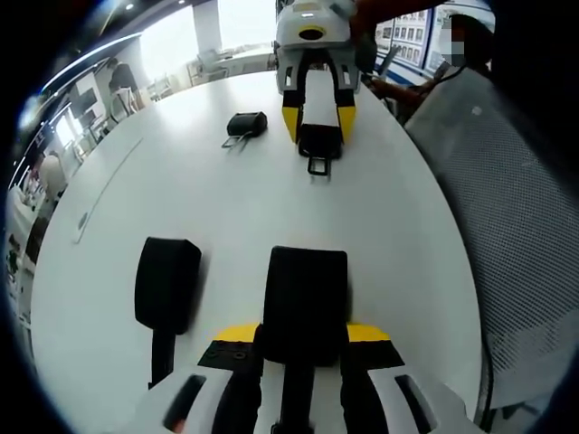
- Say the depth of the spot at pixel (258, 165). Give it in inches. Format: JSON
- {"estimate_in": 8.2}
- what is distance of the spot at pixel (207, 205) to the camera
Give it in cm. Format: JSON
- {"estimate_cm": 18.0}
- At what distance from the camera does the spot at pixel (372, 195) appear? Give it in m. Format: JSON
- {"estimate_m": 0.181}
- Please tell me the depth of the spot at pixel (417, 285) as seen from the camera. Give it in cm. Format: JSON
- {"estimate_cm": 13.3}
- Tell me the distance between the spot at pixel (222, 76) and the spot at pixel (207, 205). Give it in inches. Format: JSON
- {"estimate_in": 90.4}
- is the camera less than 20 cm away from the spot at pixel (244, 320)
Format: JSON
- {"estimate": true}
